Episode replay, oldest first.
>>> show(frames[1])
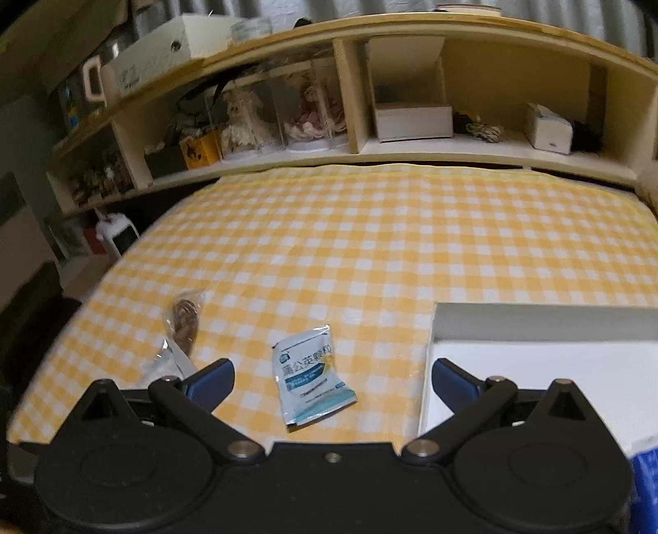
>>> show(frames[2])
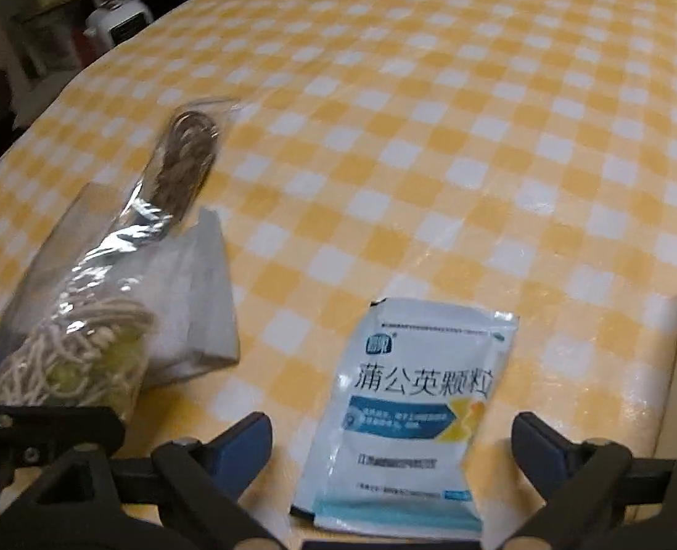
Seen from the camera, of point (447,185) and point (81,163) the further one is point (81,163).
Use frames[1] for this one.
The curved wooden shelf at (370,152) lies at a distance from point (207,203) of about 36 cm.
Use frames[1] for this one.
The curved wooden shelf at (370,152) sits 58 cm from the camera.
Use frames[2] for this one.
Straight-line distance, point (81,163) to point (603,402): 37 cm.
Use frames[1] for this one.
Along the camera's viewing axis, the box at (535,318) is 25 cm out.
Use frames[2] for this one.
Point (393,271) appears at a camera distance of 21 cm.
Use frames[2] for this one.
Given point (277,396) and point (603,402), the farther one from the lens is point (277,396).
